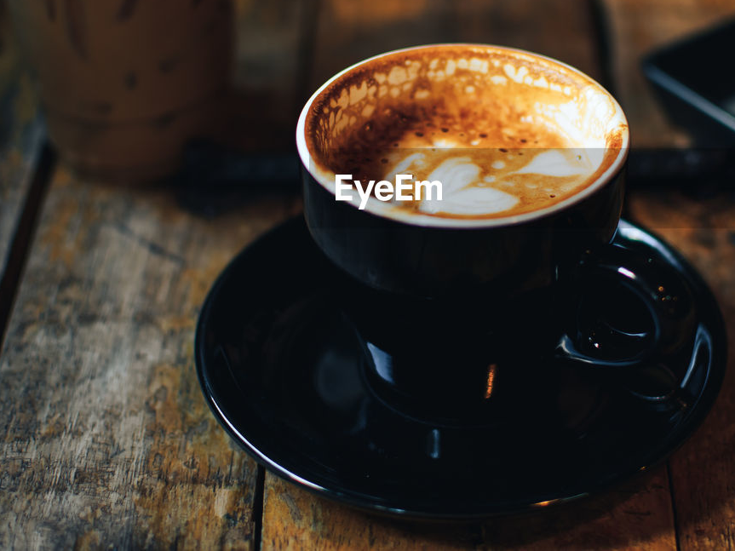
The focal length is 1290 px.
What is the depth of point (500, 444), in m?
0.366
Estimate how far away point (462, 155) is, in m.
0.383
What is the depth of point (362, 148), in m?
0.380
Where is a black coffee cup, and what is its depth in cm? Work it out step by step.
Location: (476, 263)
Edges: (387, 54), (542, 364)
Size in the image = √((542 − 387)² + (364 − 54)²) = 347 px
True size ≈ 9.6 cm
Distance from the camera = focal length × true size / size in the image = 1290 × 9.6 / 347 = 35.7 cm
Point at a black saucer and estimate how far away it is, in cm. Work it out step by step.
Location: (405, 454)
Edges: (200, 367), (693, 427)
Size in the image = √((693 − 200)² + (427 − 367)²) = 497 px
True size ≈ 14.2 cm
Distance from the camera = focal length × true size / size in the image = 1290 × 14.2 / 497 = 36.9 cm
